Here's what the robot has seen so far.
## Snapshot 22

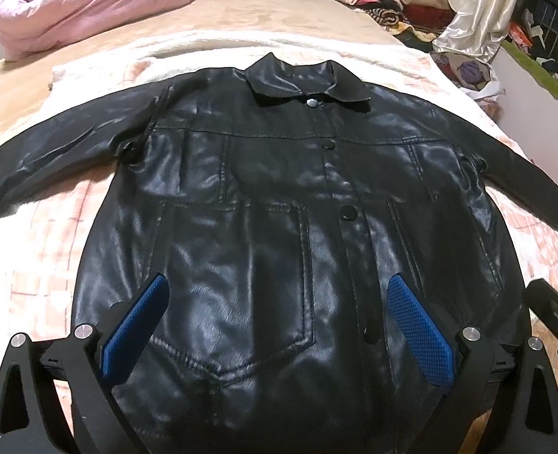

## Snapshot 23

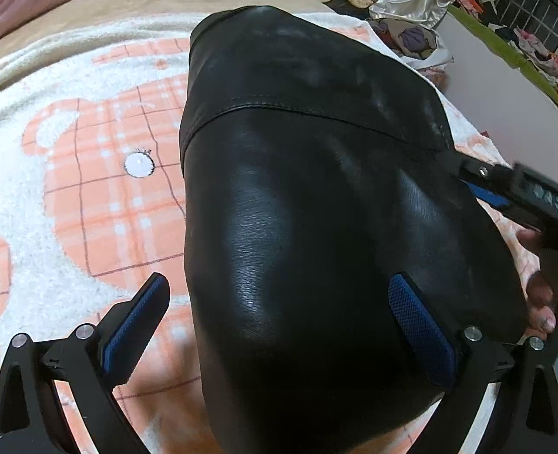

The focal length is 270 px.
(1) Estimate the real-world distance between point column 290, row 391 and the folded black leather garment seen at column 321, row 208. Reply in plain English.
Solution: 70 millimeters
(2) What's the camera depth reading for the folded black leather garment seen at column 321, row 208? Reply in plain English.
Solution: That's 104 millimeters.
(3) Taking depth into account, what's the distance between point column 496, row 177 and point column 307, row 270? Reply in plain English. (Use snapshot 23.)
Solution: Roughly 135 millimeters.
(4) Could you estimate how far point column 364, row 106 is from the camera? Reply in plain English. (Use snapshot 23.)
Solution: The camera is 133 millimeters from point column 364, row 106.
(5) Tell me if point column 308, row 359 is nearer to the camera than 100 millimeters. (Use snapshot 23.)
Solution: Yep.
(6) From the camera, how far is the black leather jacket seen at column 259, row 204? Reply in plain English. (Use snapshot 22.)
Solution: Its depth is about 237 millimeters.
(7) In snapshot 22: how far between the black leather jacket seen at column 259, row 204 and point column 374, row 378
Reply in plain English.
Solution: Approximately 176 millimeters.
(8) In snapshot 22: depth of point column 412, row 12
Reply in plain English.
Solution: Roughly 1134 millimeters.
